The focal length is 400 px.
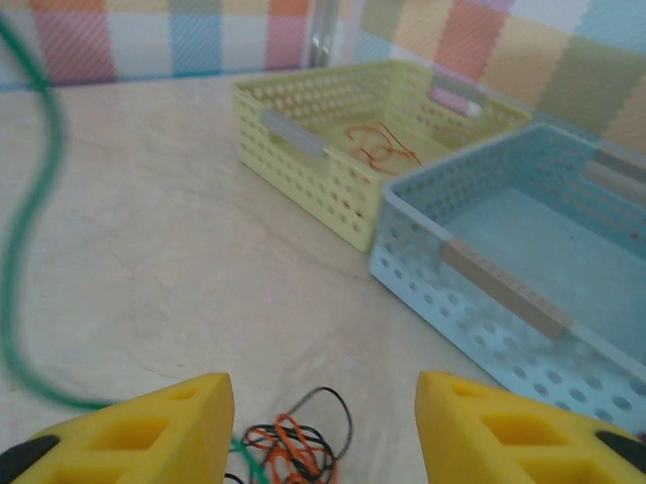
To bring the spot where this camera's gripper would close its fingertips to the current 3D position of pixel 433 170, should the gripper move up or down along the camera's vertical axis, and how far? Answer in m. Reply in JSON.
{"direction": "up", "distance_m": 0.093}

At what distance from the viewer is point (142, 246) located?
1.037 feet

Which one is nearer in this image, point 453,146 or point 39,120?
point 39,120

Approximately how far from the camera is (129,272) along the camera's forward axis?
293 mm

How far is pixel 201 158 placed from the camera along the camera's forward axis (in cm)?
42.9

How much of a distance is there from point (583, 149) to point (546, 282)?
0.543ft

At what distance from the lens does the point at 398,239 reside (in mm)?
286

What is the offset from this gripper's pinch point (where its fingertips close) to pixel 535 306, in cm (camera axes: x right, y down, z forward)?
(11.5, -0.1, 11.8)

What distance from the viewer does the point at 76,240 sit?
31.0cm

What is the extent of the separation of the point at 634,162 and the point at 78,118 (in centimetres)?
59.9

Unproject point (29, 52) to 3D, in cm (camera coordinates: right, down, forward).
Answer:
(-38.0, -25.1, 51.8)

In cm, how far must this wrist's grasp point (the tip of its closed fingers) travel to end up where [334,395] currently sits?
16.3

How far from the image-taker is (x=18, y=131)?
414 millimetres

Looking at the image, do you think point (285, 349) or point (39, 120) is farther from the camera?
point (39, 120)

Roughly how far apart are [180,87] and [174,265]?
0.370 meters

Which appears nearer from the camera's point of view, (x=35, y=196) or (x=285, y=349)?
(x=285, y=349)

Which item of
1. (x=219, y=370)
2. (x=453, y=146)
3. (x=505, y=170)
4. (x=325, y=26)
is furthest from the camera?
(x=325, y=26)

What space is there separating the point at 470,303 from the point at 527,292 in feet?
0.142

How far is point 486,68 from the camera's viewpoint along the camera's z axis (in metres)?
0.540

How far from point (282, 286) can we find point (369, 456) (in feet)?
0.441

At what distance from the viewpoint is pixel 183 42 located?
2.051ft

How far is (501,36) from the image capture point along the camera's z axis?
51.3 centimetres

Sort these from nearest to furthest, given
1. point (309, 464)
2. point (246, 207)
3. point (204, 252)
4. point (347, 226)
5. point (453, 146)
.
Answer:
point (309, 464)
point (204, 252)
point (347, 226)
point (246, 207)
point (453, 146)

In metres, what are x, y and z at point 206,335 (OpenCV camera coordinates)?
(-0.074, 0.061, 0.263)

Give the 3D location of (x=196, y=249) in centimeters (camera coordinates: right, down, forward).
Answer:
(-9.9, 0.5, 32.3)

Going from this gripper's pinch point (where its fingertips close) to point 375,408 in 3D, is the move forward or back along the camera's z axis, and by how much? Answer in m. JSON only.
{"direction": "forward", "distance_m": 0.150}

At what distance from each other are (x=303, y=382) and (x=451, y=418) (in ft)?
0.623
